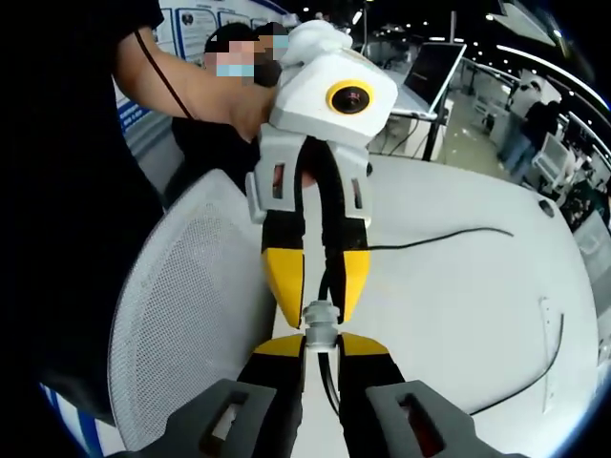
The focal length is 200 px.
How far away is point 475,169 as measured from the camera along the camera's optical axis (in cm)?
184.5

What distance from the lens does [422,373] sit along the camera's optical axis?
0.677 feet

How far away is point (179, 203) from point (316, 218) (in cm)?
24.6

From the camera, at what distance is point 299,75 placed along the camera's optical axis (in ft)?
0.273

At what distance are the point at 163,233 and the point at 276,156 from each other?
0.589ft

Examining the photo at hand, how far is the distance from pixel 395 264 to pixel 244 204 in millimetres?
266

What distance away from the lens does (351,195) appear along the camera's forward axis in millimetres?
136

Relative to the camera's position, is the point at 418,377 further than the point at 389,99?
Yes

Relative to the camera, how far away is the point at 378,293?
288mm

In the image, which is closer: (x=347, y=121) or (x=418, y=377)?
(x=347, y=121)

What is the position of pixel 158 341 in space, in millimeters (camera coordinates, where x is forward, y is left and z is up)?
(160, 183, -122)

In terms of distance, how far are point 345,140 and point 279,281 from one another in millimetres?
106

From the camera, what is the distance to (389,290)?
0.950 ft

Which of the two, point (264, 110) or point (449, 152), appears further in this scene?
point (449, 152)

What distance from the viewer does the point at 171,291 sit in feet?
0.641

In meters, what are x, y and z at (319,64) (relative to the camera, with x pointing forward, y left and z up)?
(0.076, -0.002, 0.090)

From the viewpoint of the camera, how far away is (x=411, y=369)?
21.3cm

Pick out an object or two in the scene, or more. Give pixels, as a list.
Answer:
- cable [326,377]
